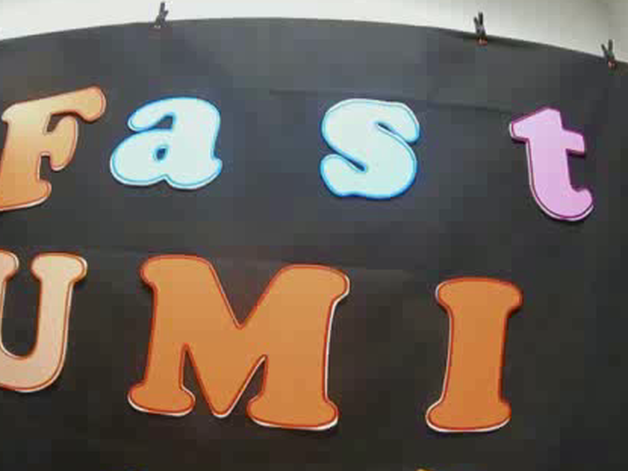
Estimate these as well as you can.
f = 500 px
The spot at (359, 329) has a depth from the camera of 83.1 centimeters.
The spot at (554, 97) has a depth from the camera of 103.3 centimeters.
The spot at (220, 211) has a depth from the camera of 91.3 centimeters.
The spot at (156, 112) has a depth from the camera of 99.3 centimeters.
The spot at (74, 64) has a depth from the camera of 107.9 centimeters.
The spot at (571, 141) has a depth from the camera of 98.6 centimeters.
